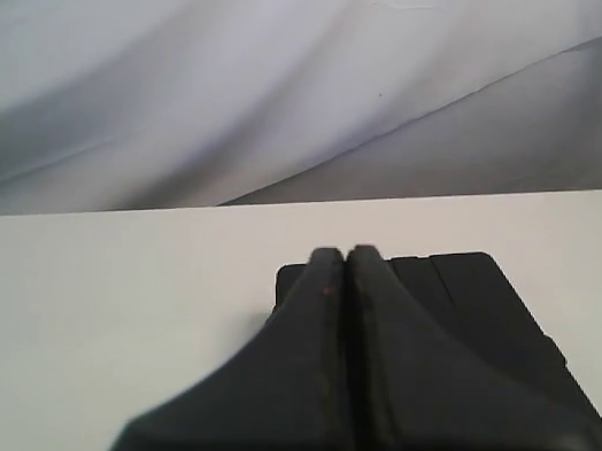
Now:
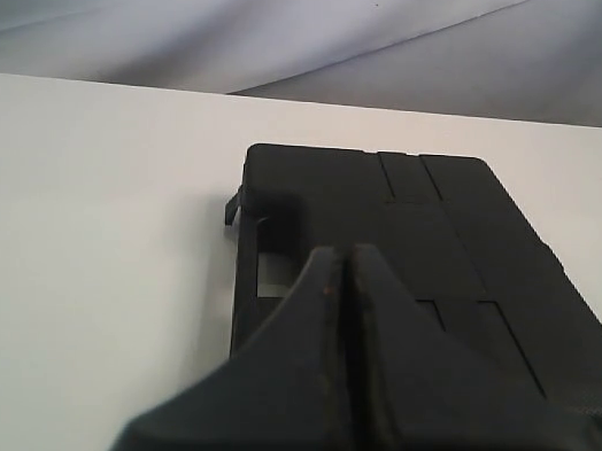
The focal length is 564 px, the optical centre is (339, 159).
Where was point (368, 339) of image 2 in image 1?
on the gripper
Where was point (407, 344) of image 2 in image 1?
on the gripper
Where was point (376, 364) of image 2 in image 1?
on the gripper
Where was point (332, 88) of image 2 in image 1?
[349, 173]
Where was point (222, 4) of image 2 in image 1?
[240, 113]
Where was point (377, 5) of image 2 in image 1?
[380, 94]
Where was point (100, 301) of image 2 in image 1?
hidden
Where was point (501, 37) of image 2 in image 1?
[500, 105]
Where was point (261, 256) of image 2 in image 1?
hidden
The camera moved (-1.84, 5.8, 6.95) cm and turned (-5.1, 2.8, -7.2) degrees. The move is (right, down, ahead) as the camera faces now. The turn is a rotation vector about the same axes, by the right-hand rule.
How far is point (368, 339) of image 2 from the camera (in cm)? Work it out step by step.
Same point in image 1: it moves with the camera, so can't triangulate
Depth by eye ≈ 8.2 cm
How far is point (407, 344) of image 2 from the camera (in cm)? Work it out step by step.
Same point in image 1: it moves with the camera, so can't triangulate
Depth by eye ≈ 7.8 cm
